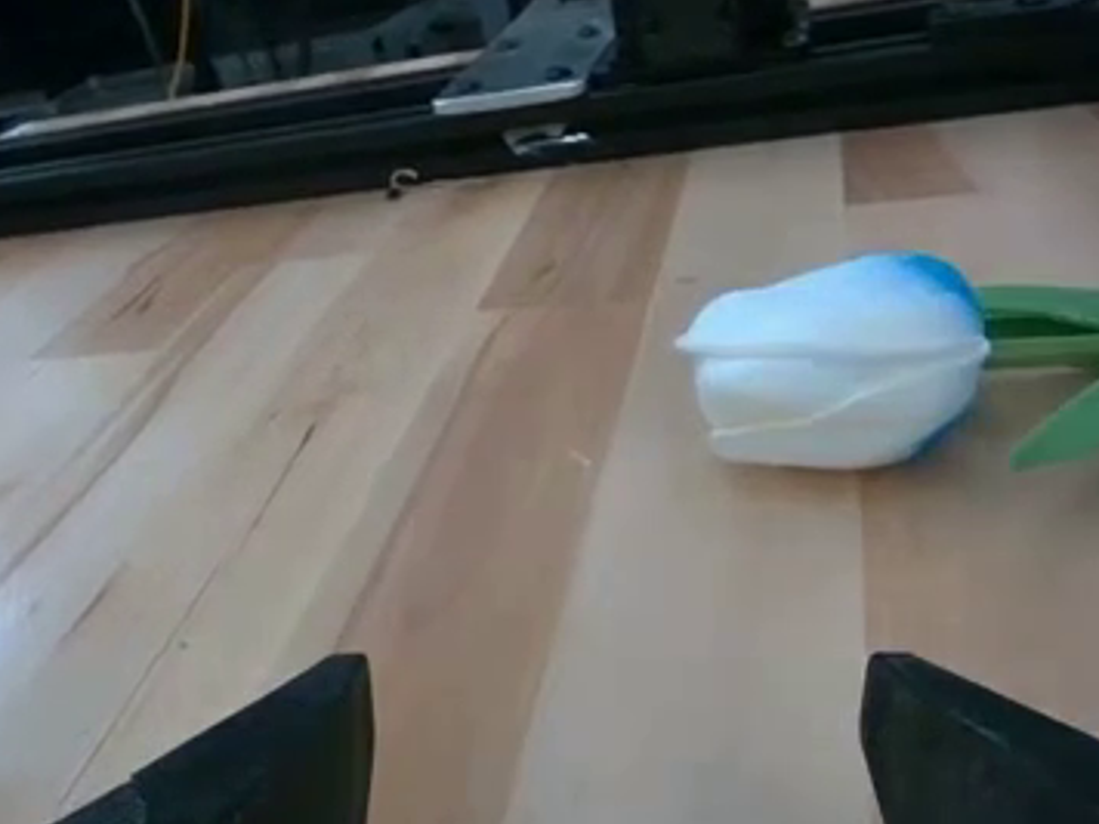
<question>From end to end, how long is the white tulip? Report lengths in centimeters.</question>
<answer>4.3</answer>
<question>Hey, how wide's the white tulip? Report lengths in centimeters.</question>
<answer>3.1</answer>
